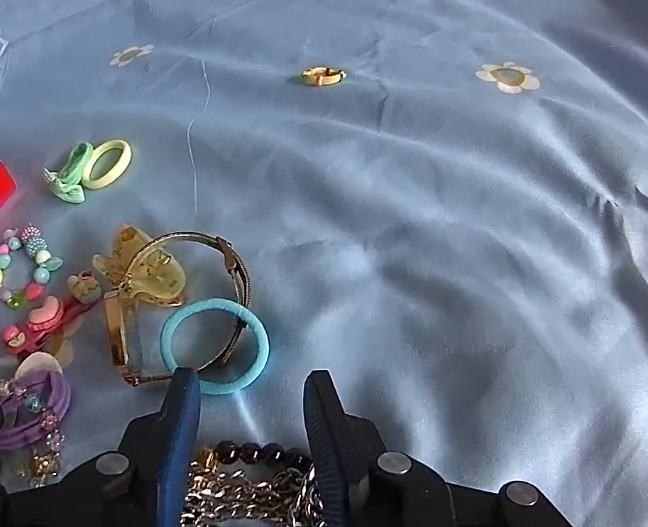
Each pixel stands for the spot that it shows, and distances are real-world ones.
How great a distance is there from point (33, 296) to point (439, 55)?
319mm

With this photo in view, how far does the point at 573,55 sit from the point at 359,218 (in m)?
0.309

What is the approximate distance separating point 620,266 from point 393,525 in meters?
0.161

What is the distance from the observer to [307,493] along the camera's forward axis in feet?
0.404

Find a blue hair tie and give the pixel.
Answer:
(213,345)

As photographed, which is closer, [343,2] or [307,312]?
[307,312]

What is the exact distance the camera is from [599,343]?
0.465 ft

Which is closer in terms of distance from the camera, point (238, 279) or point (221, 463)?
point (221, 463)

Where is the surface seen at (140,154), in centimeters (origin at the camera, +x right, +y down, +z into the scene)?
(-11.4, -7.0, 25.2)

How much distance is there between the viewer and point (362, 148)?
0.720ft

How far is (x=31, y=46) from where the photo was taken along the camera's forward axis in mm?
397

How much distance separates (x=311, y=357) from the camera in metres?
0.159

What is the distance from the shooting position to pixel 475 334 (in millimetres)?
152

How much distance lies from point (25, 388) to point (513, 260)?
0.213 meters

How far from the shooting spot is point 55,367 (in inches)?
6.36

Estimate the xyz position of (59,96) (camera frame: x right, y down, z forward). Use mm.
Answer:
(-245, -163, 337)

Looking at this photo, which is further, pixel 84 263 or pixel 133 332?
pixel 84 263

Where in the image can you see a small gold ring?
[323, 76]

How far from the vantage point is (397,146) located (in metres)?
0.218
